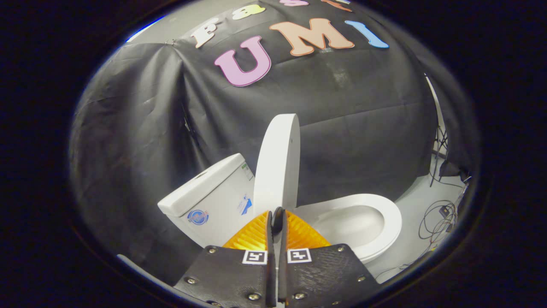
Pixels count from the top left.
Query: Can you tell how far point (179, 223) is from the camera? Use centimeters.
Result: 23.8
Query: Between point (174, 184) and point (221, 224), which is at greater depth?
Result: point (174, 184)
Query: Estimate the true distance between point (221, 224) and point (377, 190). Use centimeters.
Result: 76.0
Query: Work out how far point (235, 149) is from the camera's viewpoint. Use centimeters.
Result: 78.3
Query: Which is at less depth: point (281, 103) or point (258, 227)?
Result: point (258, 227)
